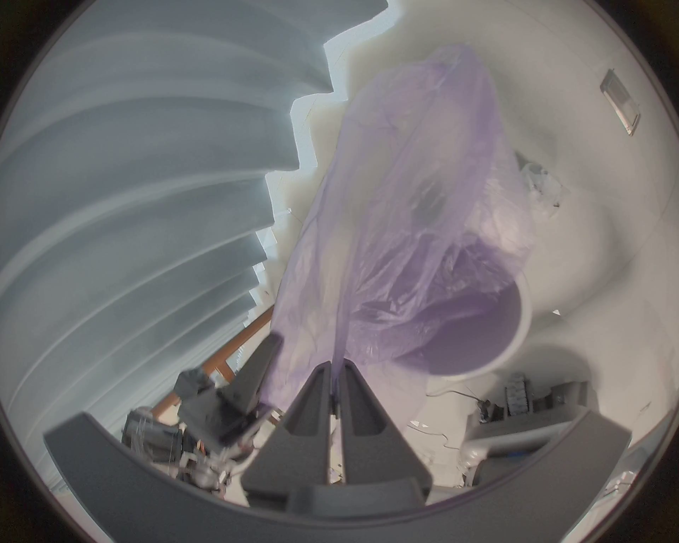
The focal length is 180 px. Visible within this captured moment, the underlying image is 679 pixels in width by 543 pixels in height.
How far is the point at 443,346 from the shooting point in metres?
0.220

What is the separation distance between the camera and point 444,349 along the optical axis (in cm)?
21.7

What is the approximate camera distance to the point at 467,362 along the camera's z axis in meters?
0.181

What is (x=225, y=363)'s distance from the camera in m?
0.383

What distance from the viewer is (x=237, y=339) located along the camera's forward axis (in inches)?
17.09

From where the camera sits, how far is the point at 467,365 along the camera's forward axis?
0.179 m

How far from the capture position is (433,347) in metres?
0.228
